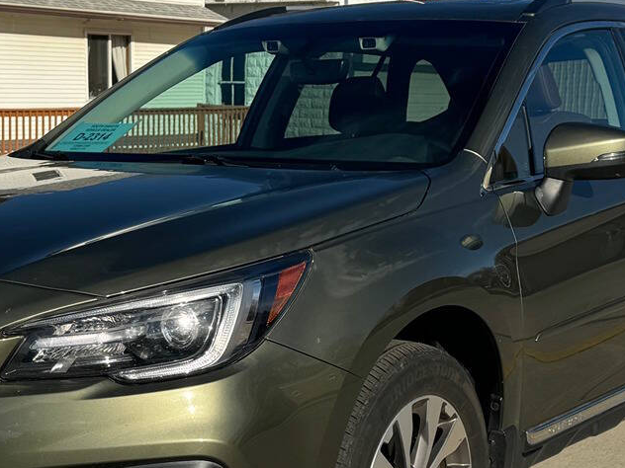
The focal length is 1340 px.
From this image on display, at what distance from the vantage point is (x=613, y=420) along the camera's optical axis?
4738 mm

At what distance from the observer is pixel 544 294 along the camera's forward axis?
13.5ft

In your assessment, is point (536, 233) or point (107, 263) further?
point (536, 233)

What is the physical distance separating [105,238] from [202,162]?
1072mm

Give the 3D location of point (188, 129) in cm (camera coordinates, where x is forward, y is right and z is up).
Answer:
(474, -44, 37)

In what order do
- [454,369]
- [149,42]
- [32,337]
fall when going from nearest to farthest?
1. [32,337]
2. [454,369]
3. [149,42]

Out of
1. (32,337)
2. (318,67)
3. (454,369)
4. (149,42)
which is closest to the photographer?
(32,337)

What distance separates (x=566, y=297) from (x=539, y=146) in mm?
491

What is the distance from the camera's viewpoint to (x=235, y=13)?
36.0 metres

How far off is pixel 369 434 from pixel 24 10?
2358 centimetres

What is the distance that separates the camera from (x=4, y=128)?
22.2 m

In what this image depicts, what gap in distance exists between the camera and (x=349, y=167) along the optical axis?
4118mm

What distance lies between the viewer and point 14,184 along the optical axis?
410 cm

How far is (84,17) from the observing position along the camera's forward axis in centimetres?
2798

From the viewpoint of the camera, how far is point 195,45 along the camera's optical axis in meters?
5.28

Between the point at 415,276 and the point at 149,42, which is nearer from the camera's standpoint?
the point at 415,276

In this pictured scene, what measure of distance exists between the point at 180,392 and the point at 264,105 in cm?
208

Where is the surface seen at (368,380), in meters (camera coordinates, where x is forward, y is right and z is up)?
(3.38, 0.14, -0.37)

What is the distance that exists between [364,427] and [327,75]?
174 centimetres

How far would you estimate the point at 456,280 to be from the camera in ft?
12.2

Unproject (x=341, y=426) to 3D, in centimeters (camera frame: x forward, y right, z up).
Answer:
(328, 7, -47)

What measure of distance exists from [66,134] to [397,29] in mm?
1311
